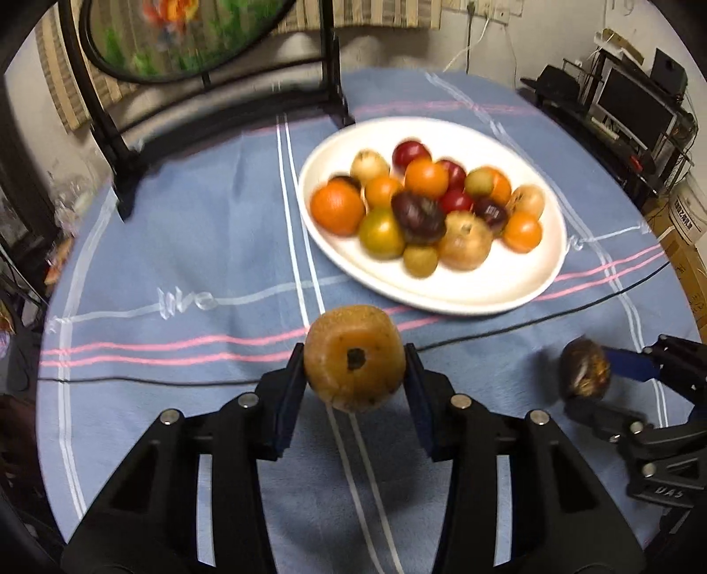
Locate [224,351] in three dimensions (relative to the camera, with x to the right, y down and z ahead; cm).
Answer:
(-9.4, 5.2, 17.8)

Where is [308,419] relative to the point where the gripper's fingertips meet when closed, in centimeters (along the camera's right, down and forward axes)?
(-2.9, 5.6, 2.8)

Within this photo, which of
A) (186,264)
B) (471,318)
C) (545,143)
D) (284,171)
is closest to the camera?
(471,318)

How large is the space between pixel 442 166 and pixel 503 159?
0.12m

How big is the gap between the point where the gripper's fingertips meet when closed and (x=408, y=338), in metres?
0.07

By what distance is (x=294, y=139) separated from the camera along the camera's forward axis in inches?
13.03

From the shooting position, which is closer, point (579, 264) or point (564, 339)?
point (564, 339)

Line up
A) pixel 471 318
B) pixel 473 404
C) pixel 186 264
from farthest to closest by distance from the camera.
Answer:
pixel 186 264 → pixel 471 318 → pixel 473 404

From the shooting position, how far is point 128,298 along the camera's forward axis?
20.4 cm

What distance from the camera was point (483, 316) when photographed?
0.19m

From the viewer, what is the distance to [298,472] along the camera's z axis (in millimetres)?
139

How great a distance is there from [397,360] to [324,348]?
3.0cm

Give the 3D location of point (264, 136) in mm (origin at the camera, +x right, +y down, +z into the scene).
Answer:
(-128, -207, 338)

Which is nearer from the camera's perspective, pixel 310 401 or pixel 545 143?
pixel 310 401

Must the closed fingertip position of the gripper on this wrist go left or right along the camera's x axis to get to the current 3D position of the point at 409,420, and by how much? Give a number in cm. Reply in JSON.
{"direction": "right", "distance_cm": 3.7}

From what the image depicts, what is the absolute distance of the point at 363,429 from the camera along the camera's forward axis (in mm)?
155

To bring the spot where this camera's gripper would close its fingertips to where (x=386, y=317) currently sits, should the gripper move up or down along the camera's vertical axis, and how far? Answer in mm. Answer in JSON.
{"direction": "up", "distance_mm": 19}

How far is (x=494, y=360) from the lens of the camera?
0.568ft

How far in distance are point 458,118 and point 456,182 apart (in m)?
0.20

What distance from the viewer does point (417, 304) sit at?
0.16m

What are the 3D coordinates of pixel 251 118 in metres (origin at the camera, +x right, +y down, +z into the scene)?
(-0.146, -0.231, 0.320)

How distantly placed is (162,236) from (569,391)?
0.37 meters

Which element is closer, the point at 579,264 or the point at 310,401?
the point at 310,401

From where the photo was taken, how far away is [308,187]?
0.23m

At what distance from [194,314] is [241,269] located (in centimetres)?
5.7

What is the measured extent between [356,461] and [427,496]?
54 mm

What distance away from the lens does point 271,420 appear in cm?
7.2
